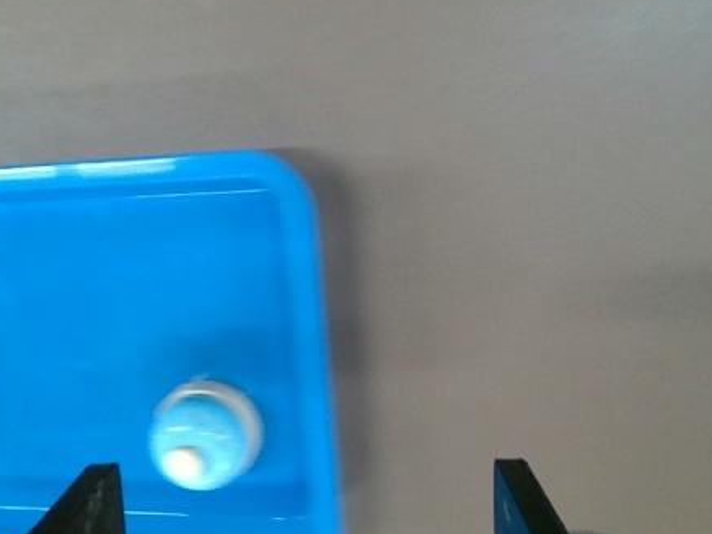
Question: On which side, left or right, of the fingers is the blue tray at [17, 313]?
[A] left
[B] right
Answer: A

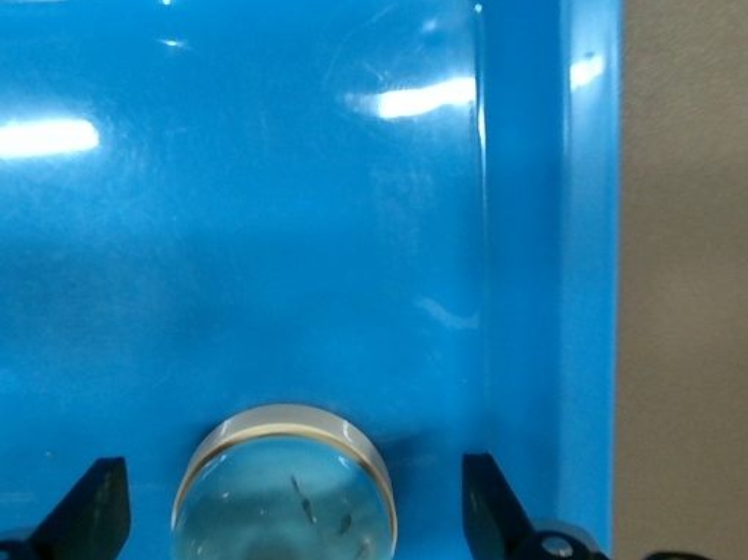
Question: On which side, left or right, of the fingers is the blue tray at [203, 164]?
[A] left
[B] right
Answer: A

